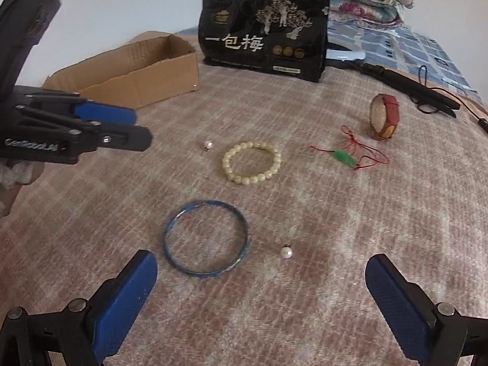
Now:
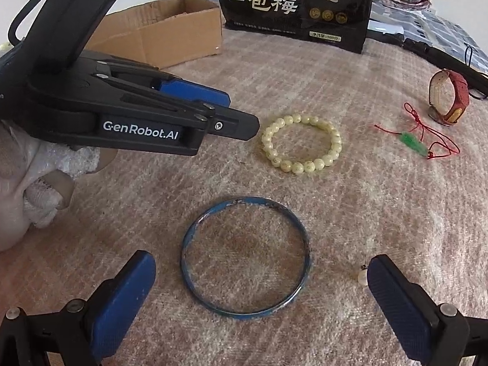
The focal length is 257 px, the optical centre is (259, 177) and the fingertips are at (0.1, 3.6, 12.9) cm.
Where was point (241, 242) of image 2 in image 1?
[203, 229]
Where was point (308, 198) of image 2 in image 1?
[251, 200]
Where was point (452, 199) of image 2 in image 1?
[371, 199]
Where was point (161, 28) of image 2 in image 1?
[148, 71]
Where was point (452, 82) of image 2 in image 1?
[384, 104]
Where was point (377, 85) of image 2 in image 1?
[324, 111]
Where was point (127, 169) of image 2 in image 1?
[127, 183]
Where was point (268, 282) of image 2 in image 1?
[220, 254]
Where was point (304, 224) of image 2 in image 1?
[246, 218]
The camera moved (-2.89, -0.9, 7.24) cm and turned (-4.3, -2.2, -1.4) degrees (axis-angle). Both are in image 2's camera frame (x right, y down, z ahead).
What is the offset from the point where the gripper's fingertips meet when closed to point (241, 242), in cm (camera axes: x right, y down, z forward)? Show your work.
In image 1: (203, 229)
Lens distortion: small
Corrected for the turn = (203, 229) rotated by (4.3, 2.2, 1.4) degrees = (213, 208)
Parallax in y = 208 − 242 = -34 px
Pixels from centre = 208 − 177 = 31 px
Depth = (focal length × move down − pixels from centre × move ahead) ÷ parallax = (257 × (-0.9) − 31 × 7.24) ÷ (-34) = (-231.3 − 224.44) ÷ (-34) = -455.74 ÷ (-34) = 13.4 cm
Right of the camera = (x − centre x) × depth ÷ focal length = (241 − 259) × 13.4 ÷ 257 = -0.9 cm
Down from the camera = (y − centre y) × depth ÷ focal length = (242 − 177) × 13.4 ÷ 257 = 3.4 cm
Offset = (right, down, depth) − fingertips = (-0.9, 3.4, 13.4) − (0.1, 3.6, 12.9) = (-1.0, -0.2, 0.5) cm
Is that point where the fingertips would close? maybe
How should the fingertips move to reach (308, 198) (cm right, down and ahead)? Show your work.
In image 1: (251, 200)
Lens distortion: small
Corrected for the turn = (251, 200) rotated by (4.3, 2.2, 1.4) degrees = (261, 181)
Parallax in x = 261 − 308 = -47 px
Pixels from centre = 261 − 259 = 2 px
Depth = (focal length × move right − pixels from centre × move ahead) ÷ parallax = (257 × (-2.89) − 2 × 7.24) ÷ (-47) = (-742.73 − 14.48) ÷ (-47) = -757.21 ÷ (-47) = 16.1 cm
Right of the camera = (x − centre x) × depth ÷ focal length = (308 − 259) × 16.1 ÷ 257 = 3.1 cm
Down from the camera = (y − centre y) × depth ÷ focal length = (198 − 177) × 16.1 ÷ 257 = 1.3 cm
Offset = (right, down, depth) − fingertips = (3.1, 1.3, 16.1) − (0.1, 3.6, 12.9) = (3.0, -2.3, 3.2) cm
Is that point where the fingertips would close? no
